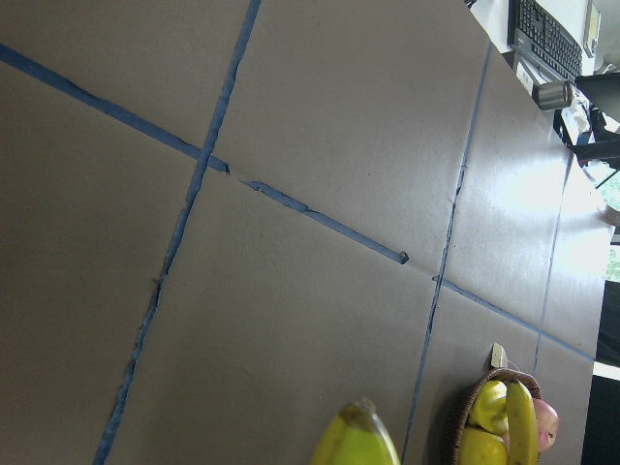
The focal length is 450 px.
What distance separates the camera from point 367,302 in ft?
1.724

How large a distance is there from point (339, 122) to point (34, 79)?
0.943ft

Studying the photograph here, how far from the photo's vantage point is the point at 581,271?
1.055 meters

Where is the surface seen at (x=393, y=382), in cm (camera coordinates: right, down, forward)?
(10.4, 18.4, 56.3)

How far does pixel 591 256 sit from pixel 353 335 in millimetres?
877

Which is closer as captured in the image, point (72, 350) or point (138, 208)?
point (72, 350)

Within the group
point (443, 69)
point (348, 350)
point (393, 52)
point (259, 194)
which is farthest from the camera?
point (443, 69)

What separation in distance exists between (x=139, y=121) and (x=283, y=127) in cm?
14.1

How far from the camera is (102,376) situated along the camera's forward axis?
1.065 ft

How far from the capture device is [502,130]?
75.1 centimetres

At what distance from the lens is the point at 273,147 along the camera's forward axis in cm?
42.5

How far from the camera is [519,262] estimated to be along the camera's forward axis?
814mm

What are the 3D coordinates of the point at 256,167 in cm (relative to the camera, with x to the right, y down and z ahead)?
(-5.0, -6.2, 41.3)

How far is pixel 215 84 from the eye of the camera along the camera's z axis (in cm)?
38.2

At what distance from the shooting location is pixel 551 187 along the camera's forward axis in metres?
0.912

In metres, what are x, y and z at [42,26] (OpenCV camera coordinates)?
(-0.176, -0.137, 0.293)

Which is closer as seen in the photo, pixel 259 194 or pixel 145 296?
pixel 145 296

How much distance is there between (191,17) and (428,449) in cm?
59.7

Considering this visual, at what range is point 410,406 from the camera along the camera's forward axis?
58.9 centimetres

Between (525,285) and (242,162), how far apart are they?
2.129 feet

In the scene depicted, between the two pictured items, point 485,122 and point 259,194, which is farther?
point 485,122

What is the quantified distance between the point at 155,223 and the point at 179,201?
0.089 feet

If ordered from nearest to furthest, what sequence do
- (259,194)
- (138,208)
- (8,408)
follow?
(8,408) < (138,208) < (259,194)
